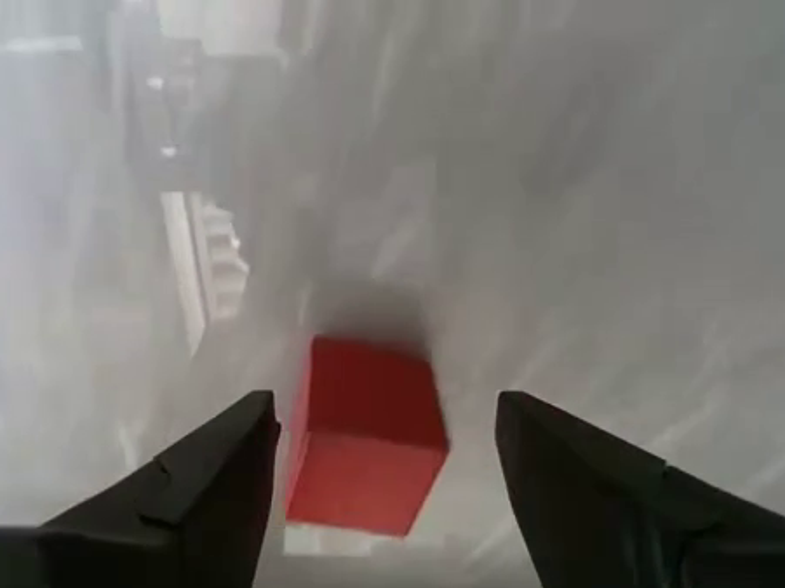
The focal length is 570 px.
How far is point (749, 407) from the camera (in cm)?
14.9
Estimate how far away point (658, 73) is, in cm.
10.2
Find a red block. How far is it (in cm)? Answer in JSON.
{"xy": [369, 442], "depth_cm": 11.3}
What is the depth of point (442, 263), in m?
0.125
